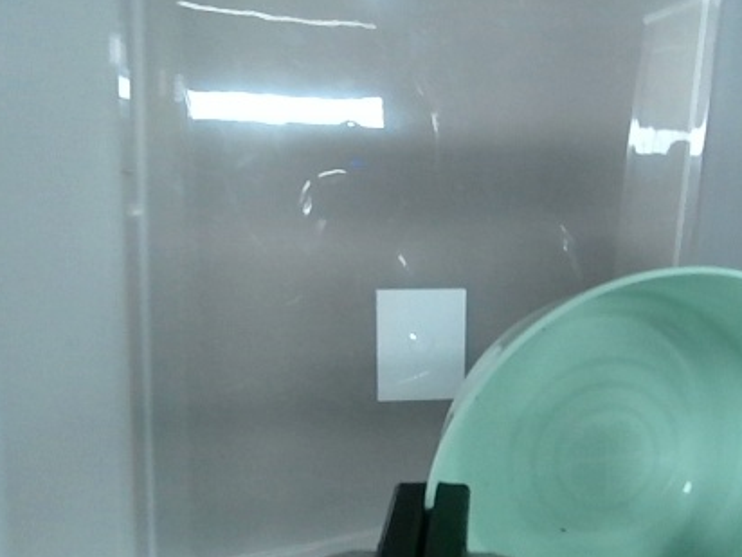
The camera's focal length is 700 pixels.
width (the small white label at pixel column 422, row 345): 3.6 centimeters
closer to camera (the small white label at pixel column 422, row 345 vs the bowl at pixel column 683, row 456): the bowl
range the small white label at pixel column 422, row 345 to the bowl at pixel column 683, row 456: 11.0 centimeters
